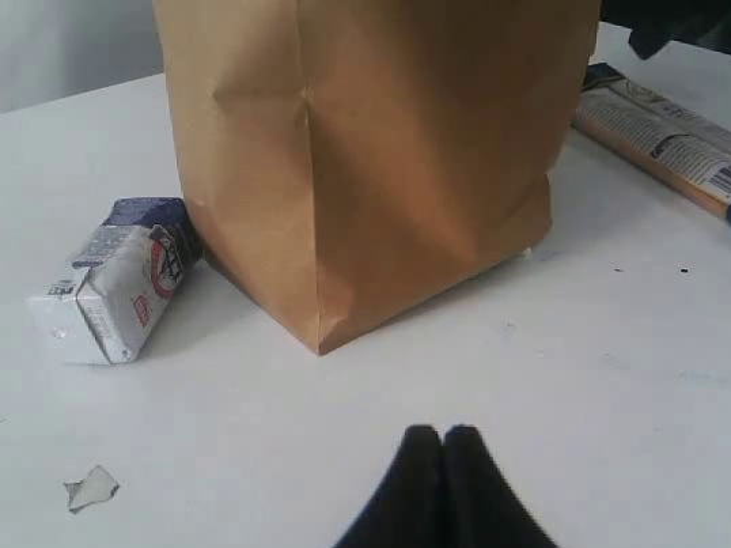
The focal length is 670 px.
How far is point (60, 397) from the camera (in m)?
0.344
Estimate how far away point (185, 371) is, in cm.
35.9
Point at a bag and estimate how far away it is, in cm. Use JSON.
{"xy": [382, 151], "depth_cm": 31.7}
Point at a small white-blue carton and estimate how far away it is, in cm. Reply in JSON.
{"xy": [116, 279], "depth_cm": 34.5}
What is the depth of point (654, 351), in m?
0.372
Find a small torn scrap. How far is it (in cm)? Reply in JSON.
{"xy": [90, 487], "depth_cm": 30.1}
